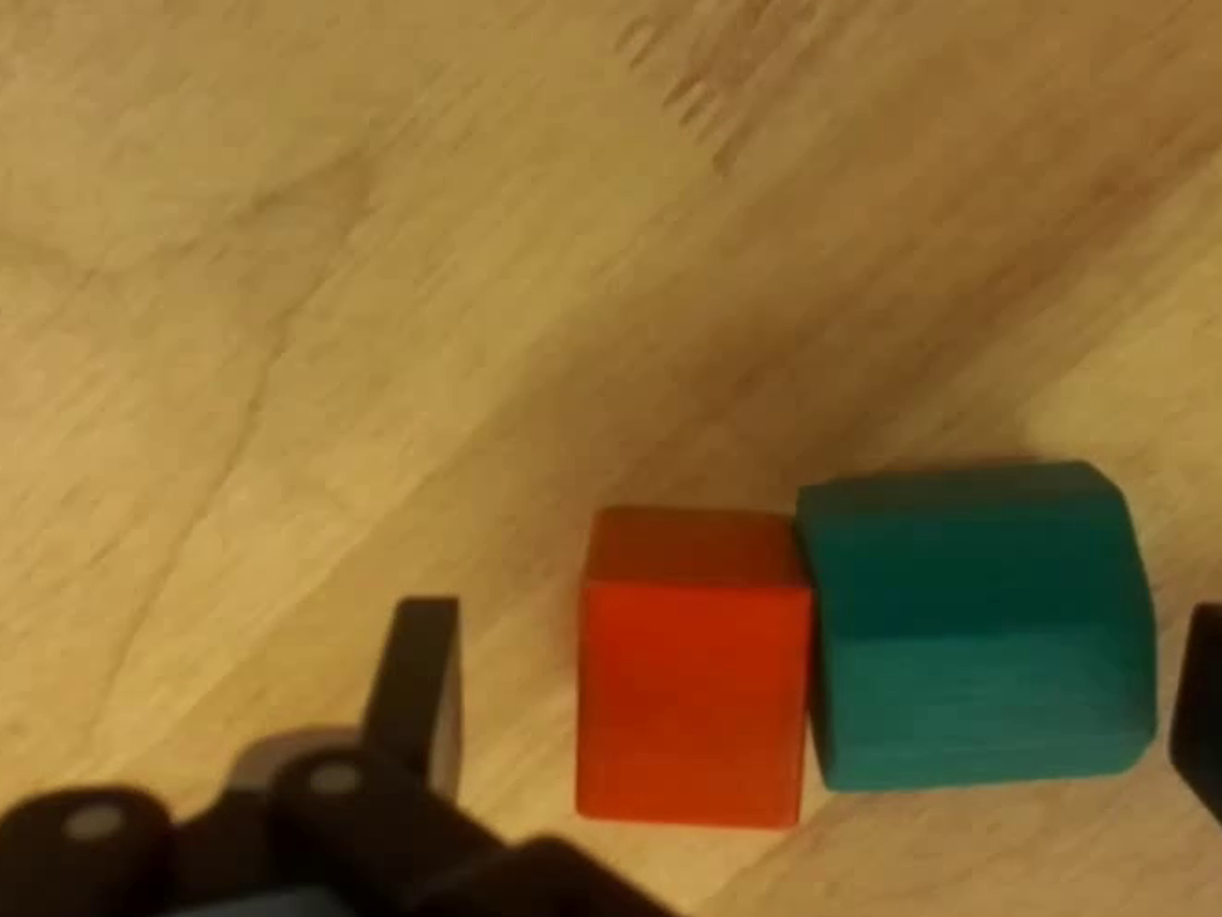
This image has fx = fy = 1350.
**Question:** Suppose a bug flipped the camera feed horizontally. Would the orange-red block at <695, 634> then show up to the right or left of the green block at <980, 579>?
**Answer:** Right

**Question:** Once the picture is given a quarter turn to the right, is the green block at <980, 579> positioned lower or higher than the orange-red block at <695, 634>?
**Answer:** Lower

